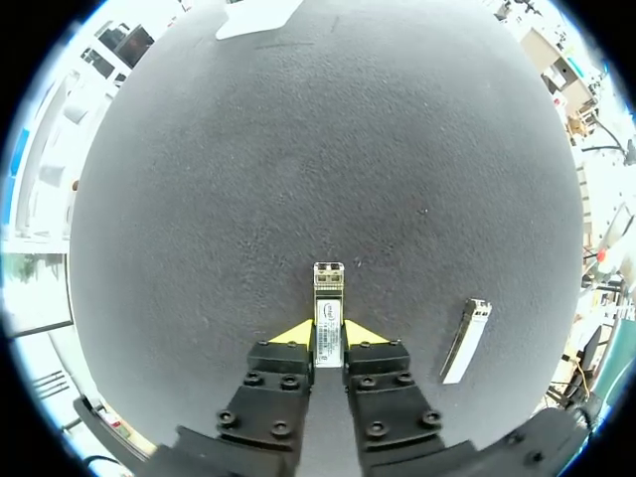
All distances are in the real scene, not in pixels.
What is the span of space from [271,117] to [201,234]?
0.273 feet

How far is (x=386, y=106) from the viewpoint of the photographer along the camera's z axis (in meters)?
0.109

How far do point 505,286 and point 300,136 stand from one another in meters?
0.163

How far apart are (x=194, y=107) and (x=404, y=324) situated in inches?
8.30

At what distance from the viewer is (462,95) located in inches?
4.28

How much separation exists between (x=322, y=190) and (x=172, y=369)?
6.60 inches

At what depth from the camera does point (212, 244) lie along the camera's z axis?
4.22 inches

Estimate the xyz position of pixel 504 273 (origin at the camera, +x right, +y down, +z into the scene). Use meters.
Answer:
(0.118, 0.020, 0.102)

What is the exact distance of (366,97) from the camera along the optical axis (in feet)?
0.360

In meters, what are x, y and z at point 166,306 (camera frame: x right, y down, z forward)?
(-0.109, 0.043, 0.106)

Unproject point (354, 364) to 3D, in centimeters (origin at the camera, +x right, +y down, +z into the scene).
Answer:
(1.0, 4.6, 7.0)

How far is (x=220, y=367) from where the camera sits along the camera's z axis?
0.103 meters

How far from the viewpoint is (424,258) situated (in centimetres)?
10.4

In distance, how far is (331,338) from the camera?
98mm

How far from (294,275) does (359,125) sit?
9.3cm

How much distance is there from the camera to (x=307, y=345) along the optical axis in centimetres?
8.1

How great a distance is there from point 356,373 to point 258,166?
0.114 m

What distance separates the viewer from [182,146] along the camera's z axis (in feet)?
0.366
